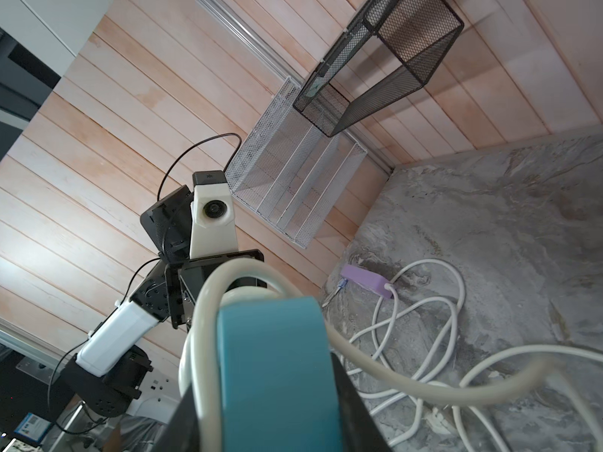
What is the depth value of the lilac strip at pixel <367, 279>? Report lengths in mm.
573 mm
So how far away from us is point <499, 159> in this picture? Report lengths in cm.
55.3 cm
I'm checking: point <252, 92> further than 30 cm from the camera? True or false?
True
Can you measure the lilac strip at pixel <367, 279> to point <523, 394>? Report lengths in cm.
28.1 cm
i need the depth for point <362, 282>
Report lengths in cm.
58.6 cm
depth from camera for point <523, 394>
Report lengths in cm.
32.8 cm
